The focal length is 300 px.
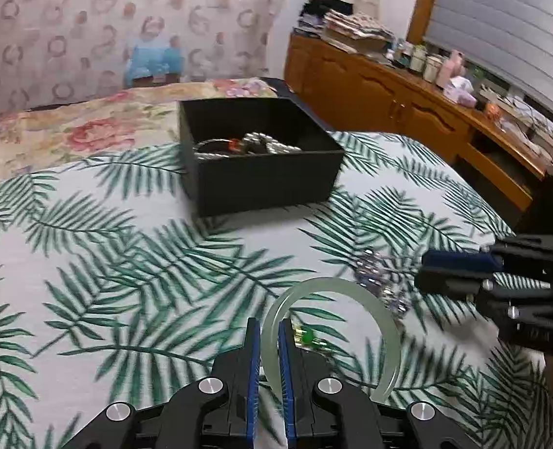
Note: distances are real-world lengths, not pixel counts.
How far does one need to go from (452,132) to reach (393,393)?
1.28 metres

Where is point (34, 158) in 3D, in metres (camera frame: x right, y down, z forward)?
(-0.797, -0.245, 0.738)

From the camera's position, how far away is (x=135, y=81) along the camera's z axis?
154.3 centimetres

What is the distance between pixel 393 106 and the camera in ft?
4.47

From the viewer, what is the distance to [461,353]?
185 mm

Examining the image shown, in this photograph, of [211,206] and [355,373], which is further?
[211,206]

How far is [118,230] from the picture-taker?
0.22 meters

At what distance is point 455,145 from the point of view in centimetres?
110.0

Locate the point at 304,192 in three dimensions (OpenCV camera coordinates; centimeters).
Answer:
(2.4, -2.9, 26.5)

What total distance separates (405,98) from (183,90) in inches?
41.06

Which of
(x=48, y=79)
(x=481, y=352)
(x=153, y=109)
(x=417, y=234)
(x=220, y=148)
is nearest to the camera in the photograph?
(x=481, y=352)

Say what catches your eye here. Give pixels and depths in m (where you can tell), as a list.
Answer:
- small green-and-gold trinket (307,338): 0.176 m
- black box (261,156): 0.220 m
- pale green jade bangle (387,336)
- wooden sideboard (416,107): 1.237 m

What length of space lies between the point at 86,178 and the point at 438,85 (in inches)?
65.59

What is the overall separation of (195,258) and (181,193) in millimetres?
76

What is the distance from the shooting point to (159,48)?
1.60 meters

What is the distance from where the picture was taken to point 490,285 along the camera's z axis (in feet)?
0.45

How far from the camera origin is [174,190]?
26.3cm

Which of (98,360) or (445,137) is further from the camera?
(445,137)
